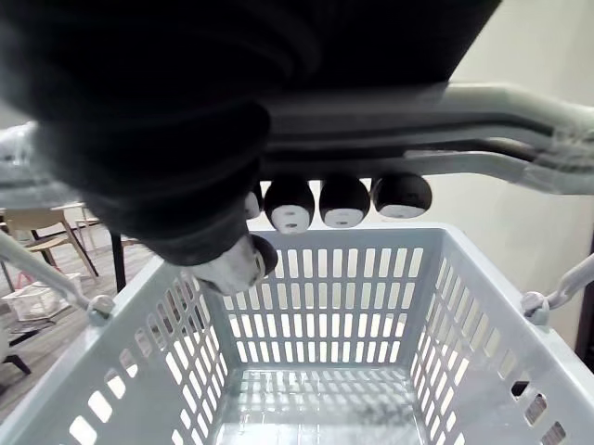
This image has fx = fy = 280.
Of pixel 477,382 and pixel 344,348, the more remote from the camera is pixel 344,348.
In this photo, of pixel 558,164 and pixel 177,388, the more distant one is pixel 177,388.
In camera coordinates, pixel 87,309 has a depth of 15.2cm.
The z-distance from the camera to pixel 537,396 is 12.0cm.
In camera coordinates, pixel 517,153 has a depth of 6.7cm.
The real-world distance between pixel 558,164 and pixel 87,309 is approximately 20.1cm.
